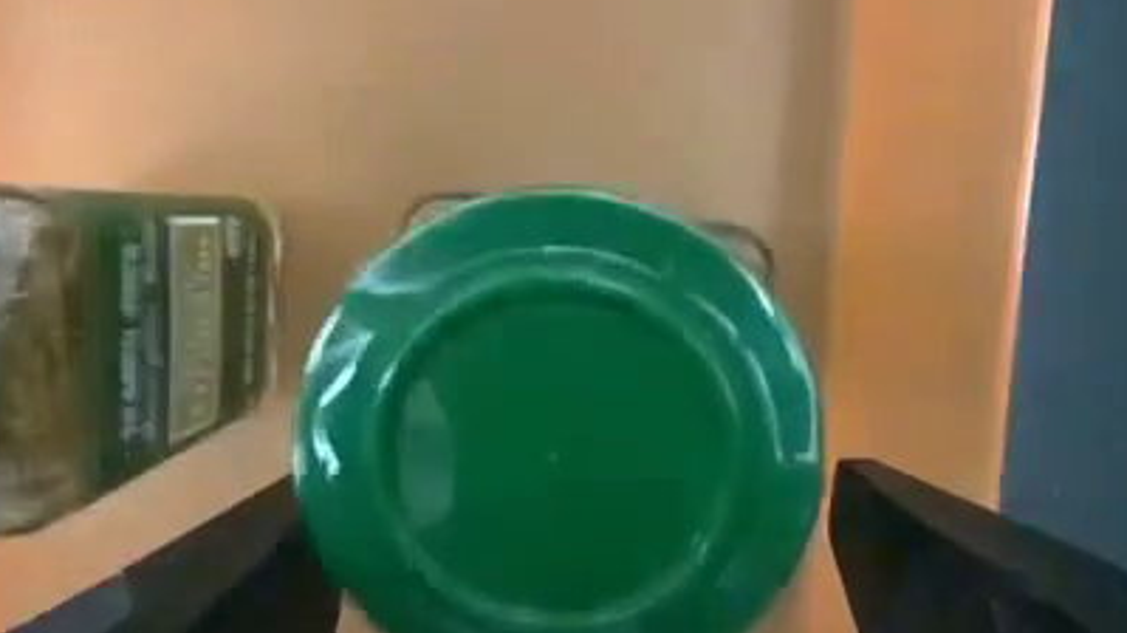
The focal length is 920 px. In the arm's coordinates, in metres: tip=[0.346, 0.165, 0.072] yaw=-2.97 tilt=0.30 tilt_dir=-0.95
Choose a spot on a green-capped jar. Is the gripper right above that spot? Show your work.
Green-capped jar: pixel (560, 476)
Going straight down, the gripper lands at: (595, 495)
Offset right in the image ≈ -0.001 m
Offset up in the image ≈ 0.011 m
Image right, in the arm's axes = (cos(yaw), sin(yaw)) = (cos(-2.97), sin(-2.97)) = (-0.985, -0.171)
Image up, in the arm's axes = (-sin(yaw), cos(yaw)) = (0.171, -0.985)
Move = offset right × image right + offset up × image up = -0.001 × (-0.985, -0.171) + 0.011 × (0.171, -0.985) = (0.003, -0.011) m
New position = tip + move = (0.346, 0.165) + (0.003, -0.011) = (0.349, 0.154) m
Distance to move = √(0.003² + (-0.011)²) = 0.011 m
Lined up (within 0.02 m)? 0.011 < 0.02, so yes
